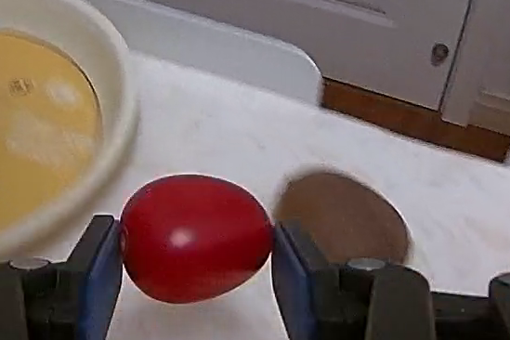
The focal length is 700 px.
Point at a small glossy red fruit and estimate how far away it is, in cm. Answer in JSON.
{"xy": [194, 238], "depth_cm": 12.9}
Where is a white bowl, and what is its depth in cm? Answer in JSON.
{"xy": [30, 7], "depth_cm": 39.2}
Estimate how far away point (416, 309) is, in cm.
8.2
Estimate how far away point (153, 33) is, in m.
0.378
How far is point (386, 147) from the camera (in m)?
0.340
